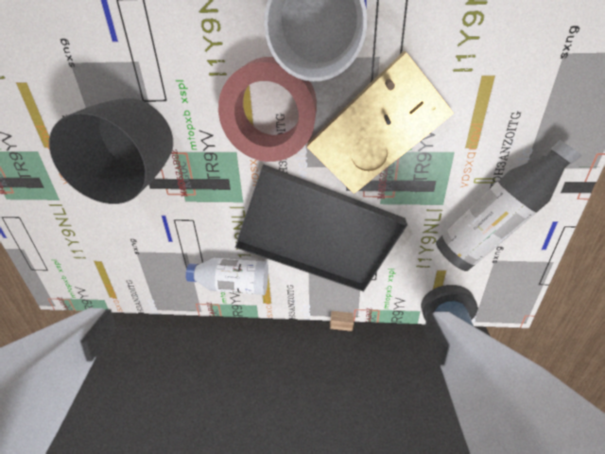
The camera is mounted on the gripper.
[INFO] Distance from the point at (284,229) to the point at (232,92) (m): 0.222
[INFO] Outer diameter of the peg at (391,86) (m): 0.009
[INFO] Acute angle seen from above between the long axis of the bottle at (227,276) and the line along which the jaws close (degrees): 1
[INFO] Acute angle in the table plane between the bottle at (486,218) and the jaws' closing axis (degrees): 60
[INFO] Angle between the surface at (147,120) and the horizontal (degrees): 86
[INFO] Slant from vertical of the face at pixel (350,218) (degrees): 90
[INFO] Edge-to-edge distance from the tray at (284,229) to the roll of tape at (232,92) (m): 0.024
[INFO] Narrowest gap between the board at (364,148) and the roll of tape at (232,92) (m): 0.009
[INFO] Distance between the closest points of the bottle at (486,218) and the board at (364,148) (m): 0.109
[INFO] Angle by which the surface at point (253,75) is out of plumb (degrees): 90
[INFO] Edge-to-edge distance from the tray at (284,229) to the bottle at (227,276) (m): 0.009
